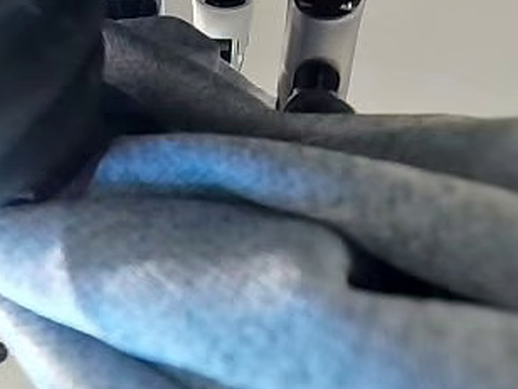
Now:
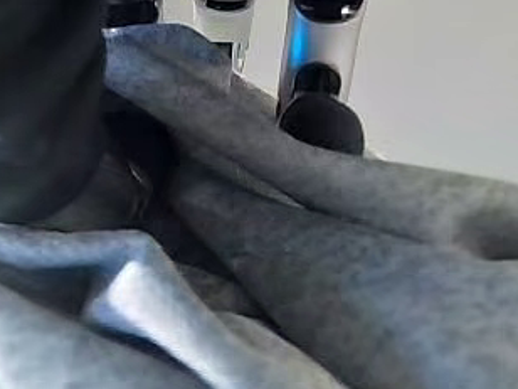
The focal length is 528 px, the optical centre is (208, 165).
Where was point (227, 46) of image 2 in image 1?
on the gripper
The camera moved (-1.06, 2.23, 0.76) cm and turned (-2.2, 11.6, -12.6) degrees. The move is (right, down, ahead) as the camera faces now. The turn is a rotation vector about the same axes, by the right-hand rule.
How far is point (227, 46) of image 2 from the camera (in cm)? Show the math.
Match in image 1: it moves with the camera, so can't triangulate
Estimated depth: about 12.7 cm
